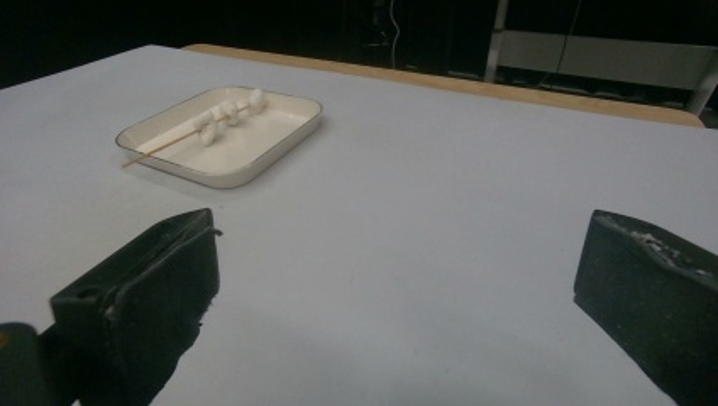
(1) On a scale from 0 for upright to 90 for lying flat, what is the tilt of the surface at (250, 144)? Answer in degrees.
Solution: 89 degrees
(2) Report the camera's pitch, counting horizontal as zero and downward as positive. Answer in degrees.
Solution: 38 degrees
